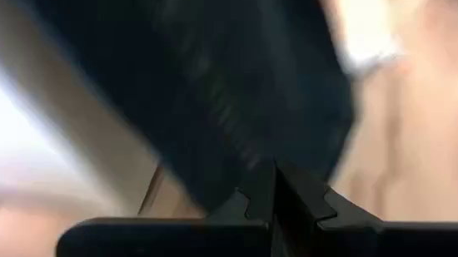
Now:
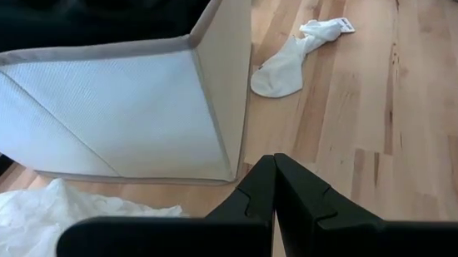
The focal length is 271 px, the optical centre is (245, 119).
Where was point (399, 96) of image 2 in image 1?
[405, 98]
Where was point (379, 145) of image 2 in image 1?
[383, 165]
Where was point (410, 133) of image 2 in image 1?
[423, 149]
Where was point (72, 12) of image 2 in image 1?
moved
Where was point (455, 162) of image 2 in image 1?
out of view
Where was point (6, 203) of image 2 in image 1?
out of view
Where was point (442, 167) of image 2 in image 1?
out of view
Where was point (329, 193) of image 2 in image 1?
on the gripper
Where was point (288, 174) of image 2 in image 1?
on the gripper
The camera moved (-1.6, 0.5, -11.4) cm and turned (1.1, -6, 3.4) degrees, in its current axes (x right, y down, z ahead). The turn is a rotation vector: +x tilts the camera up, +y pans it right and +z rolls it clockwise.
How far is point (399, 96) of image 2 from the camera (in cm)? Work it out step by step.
In image 1: (405, 98)
Lens distortion: small
With the camera's turn undone = (405, 98) rotated by (-1.1, 6, -3.4) degrees = (444, 91)
Shift in x = 444 - 399 = 45 px
Pixels from centre = 444 - 245 = 199 px
Depth = (focal length · move right - pixels from centre · move ahead) / shift = (271 · (-1.6) - 199 · (-11.4)) / 45 = (-433.6 - (-2268.6)) / 45 = 1835 / 45 = 40.8 cm
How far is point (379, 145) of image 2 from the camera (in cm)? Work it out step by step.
In image 1: (383, 165)
Lens distortion: small
With the camera's turn undone = (383, 165) rotated by (-1.1, 6, -3.4) degrees = (424, 164)
Shift in x = 424 - 379 = 45 px
Pixels from centre = 424 - 245 = 179 px
Depth = (focal length · move right - pixels from centre · move ahead) / shift = (271 · (-1.6) - 179 · (-11.4)) / 45 = (-433.6 - (-2040.6)) / 45 = 1607 / 45 = 35.7 cm
